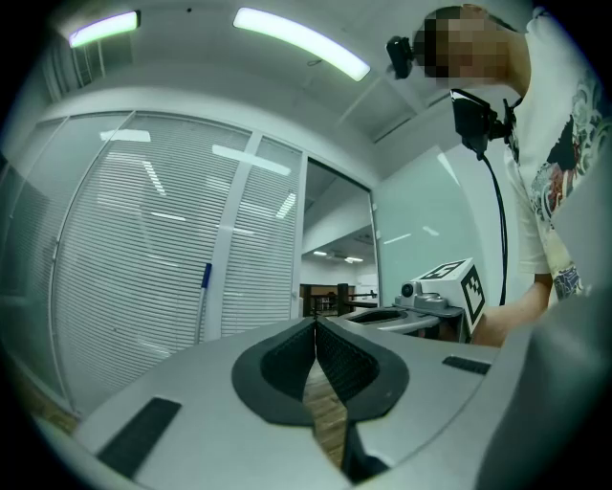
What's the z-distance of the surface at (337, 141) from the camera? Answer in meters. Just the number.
1.661
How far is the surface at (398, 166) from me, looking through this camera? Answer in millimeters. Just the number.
1984
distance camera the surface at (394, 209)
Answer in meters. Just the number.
1.429
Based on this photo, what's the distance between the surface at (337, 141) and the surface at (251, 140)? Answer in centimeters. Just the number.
116.8
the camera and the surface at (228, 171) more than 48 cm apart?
Yep.
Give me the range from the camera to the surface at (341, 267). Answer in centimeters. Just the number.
507.2
